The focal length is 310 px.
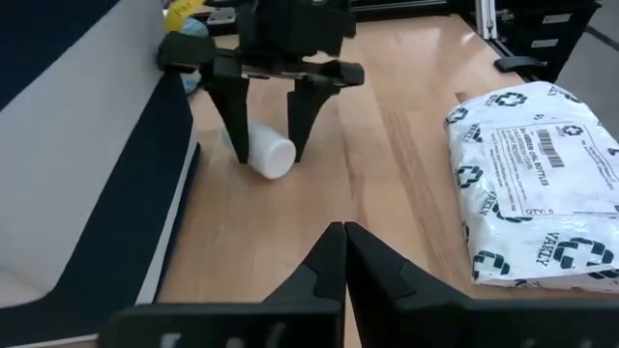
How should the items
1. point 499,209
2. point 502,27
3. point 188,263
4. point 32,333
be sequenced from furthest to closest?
point 502,27 > point 188,263 > point 499,209 > point 32,333

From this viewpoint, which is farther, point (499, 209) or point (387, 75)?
point (387, 75)

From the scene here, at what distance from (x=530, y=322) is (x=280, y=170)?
0.26m

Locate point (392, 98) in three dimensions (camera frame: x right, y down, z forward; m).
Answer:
(0.096, -0.096, 0.376)

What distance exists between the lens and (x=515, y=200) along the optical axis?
0.669 feet

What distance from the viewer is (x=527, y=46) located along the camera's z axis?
0.56 meters

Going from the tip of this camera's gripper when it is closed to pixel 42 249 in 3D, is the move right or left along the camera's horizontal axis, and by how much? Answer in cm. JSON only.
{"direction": "left", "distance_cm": 12.0}

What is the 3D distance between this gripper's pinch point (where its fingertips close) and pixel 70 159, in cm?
12.6

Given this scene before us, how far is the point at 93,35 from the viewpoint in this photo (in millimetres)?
155

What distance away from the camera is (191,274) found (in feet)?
0.78

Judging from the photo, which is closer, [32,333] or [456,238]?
[32,333]

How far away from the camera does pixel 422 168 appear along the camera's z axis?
0.954 ft

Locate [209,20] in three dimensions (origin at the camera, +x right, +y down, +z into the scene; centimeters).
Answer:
(-18.3, -28.0, 55.3)

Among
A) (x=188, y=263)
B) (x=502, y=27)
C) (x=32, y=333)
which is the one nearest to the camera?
(x=32, y=333)

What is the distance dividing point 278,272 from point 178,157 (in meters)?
0.13

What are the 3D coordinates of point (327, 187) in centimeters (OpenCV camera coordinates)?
(1.4, 0.8, 28.6)

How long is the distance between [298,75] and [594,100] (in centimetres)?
204.0

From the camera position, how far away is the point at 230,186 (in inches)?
11.74

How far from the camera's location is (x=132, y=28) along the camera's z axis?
0.627 feet

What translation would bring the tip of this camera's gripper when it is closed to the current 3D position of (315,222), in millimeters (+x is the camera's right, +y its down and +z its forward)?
(-7, 18, 150)

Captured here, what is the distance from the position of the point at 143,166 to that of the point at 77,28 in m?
0.09

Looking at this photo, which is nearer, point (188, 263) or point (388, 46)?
point (188, 263)

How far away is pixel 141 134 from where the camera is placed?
0.20 metres

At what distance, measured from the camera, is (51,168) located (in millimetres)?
130

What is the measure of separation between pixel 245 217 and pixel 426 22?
0.46 meters

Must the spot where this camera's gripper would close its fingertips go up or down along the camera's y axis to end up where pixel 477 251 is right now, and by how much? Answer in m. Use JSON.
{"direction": "down", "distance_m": 0.028}

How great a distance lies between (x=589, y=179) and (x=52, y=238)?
0.968 ft
